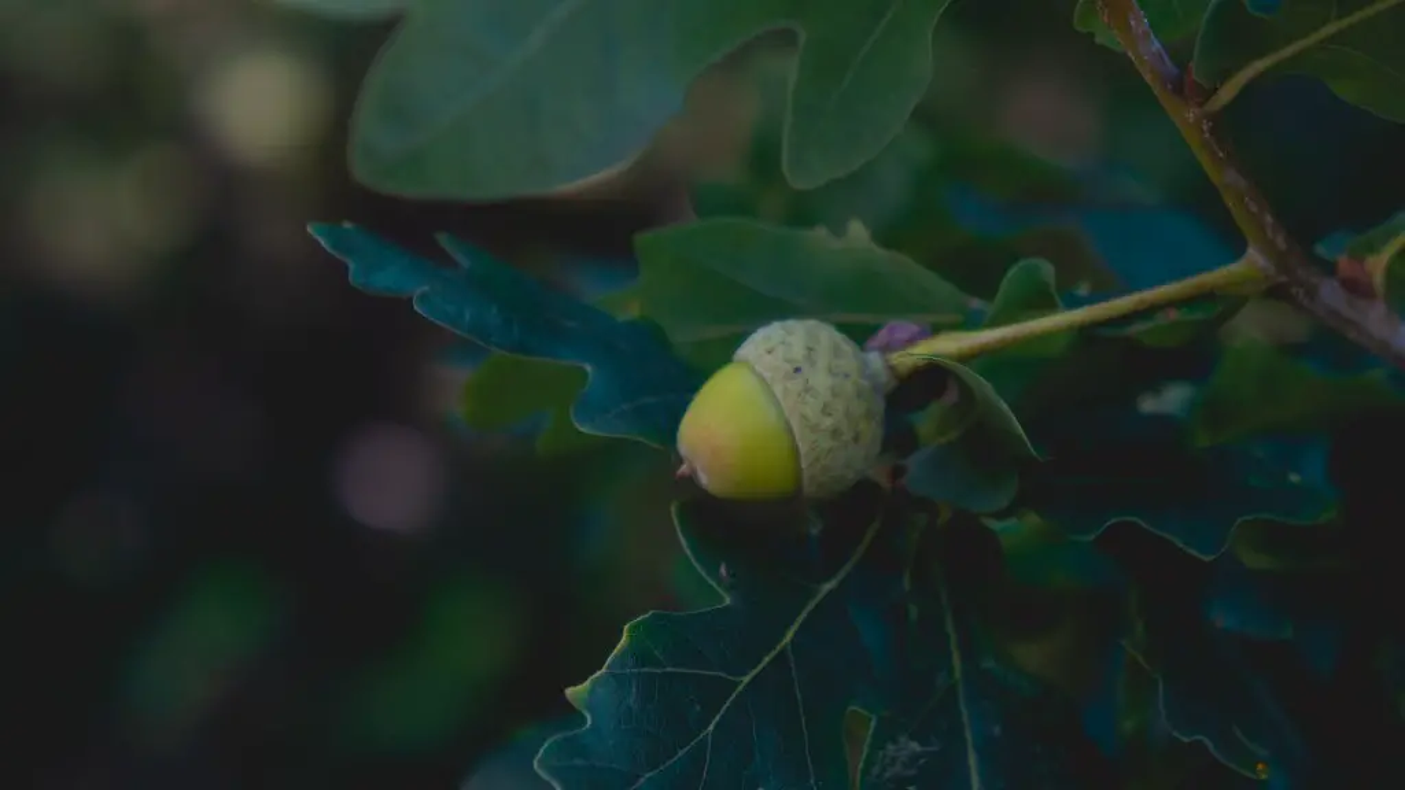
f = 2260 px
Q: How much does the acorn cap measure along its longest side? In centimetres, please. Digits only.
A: 1.8
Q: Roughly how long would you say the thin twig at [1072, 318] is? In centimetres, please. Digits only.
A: 4.0
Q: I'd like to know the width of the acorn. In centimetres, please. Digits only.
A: 1.9
